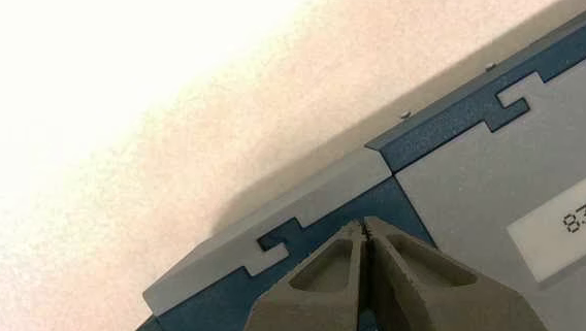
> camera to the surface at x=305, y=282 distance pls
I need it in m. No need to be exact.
0.09 metres
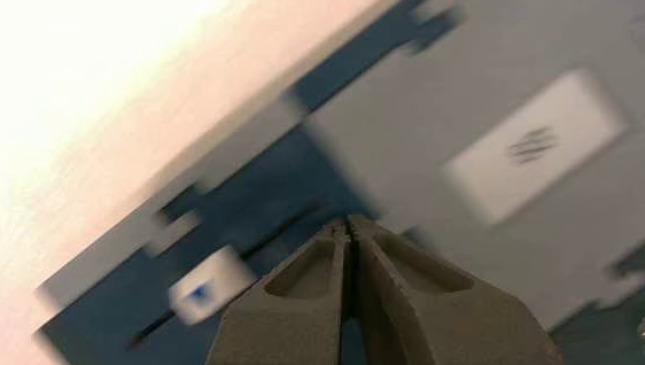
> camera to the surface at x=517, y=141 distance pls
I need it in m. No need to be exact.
0.15 metres
